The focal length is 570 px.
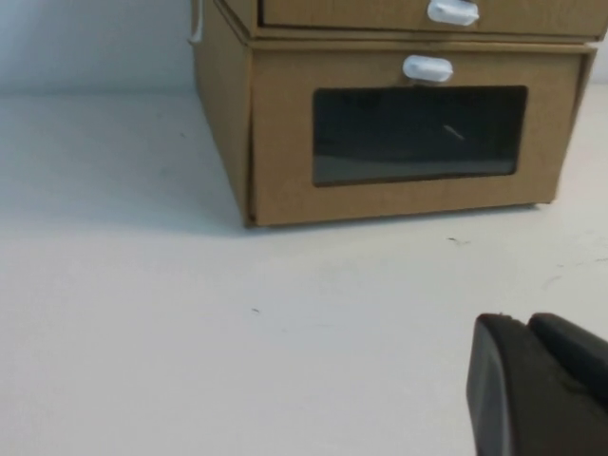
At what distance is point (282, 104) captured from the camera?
1.233ft

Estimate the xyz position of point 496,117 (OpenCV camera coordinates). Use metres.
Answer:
(0.145, -0.087, 0.425)

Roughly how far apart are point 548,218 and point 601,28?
0.145m

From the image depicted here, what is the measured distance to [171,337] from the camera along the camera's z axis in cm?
31.9

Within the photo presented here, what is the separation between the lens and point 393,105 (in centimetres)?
39.8

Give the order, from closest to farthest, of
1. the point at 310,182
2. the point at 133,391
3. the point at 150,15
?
the point at 133,391 < the point at 310,182 < the point at 150,15

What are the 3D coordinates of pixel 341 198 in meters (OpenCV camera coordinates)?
(0.032, -0.028, 0.419)

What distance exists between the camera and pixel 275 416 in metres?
0.277

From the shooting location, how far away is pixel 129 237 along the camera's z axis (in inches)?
15.80

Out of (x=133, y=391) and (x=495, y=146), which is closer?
(x=133, y=391)

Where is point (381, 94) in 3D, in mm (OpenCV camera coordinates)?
(56, -96, 390)

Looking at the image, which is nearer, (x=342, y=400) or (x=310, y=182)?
(x=342, y=400)

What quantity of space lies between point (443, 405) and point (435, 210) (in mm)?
191

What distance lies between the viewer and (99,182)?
1.518 feet

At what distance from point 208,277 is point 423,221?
0.577 ft

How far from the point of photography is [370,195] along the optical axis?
42.5 centimetres

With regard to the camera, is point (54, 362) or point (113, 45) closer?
point (54, 362)

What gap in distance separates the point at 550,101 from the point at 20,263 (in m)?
0.384

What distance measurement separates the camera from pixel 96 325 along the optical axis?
1.059ft

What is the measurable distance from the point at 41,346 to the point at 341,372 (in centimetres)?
15.7

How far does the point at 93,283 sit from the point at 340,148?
18.6cm

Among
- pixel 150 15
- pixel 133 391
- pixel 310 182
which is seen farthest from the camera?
pixel 150 15

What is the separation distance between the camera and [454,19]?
1.202 feet
